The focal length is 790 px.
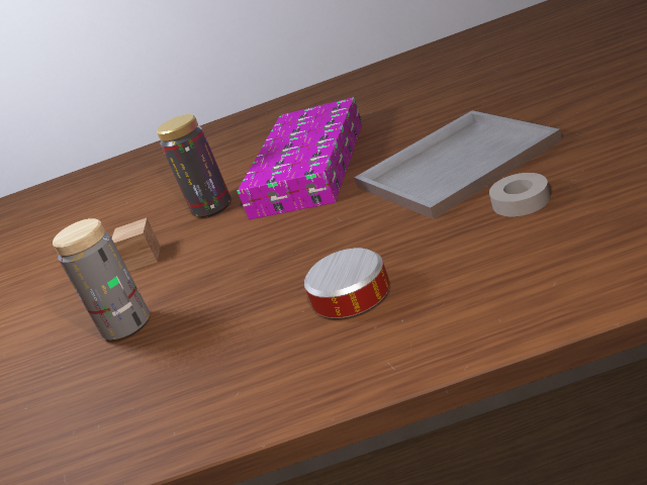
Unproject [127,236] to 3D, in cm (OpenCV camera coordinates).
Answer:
(-25.7, -0.7, 103.2)

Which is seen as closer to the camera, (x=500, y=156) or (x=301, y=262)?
(x=301, y=262)

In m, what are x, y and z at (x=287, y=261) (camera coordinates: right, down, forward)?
(-0.043, 0.022, 0.937)

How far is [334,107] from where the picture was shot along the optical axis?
1.209 metres

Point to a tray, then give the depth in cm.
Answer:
[456, 162], 101.5 cm

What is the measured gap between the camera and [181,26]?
1.422m

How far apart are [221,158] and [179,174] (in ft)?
0.766

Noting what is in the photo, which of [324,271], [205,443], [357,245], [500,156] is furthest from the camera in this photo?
[500,156]

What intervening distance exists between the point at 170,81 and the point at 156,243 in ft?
1.629

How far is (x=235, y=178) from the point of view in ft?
3.997

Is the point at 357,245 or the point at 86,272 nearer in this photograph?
the point at 86,272

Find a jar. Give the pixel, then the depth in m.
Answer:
[194,166], 1.079 m

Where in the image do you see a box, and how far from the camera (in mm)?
[302, 160], 1067 mm

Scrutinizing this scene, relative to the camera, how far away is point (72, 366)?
0.886m

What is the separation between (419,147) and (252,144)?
356mm

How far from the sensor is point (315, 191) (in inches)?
40.47

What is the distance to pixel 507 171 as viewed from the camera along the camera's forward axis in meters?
0.949

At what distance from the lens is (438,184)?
97.8cm

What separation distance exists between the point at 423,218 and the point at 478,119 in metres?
0.245

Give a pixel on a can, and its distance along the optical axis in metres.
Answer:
(347, 283), 0.784 metres

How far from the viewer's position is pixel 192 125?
42.01 inches
